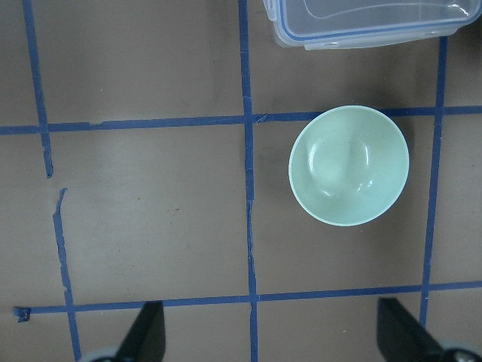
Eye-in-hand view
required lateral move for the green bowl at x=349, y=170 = right
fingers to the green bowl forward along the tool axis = 11 inches
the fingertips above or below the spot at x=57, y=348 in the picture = above
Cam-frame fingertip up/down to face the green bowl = up
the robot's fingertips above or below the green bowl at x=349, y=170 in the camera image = below
